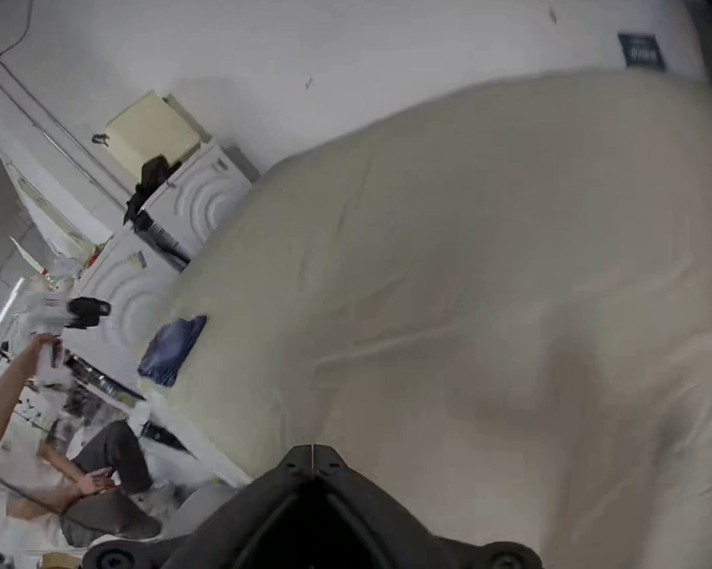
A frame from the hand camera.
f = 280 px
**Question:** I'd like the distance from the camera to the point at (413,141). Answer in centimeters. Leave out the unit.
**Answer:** 63.9

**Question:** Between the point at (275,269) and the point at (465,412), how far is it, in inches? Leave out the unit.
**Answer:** 17.3

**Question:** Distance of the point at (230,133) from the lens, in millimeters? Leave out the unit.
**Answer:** 1359

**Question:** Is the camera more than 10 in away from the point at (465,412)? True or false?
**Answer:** false

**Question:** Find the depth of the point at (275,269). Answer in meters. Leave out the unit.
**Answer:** 0.541

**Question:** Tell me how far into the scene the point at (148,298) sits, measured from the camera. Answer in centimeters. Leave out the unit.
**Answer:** 96.6

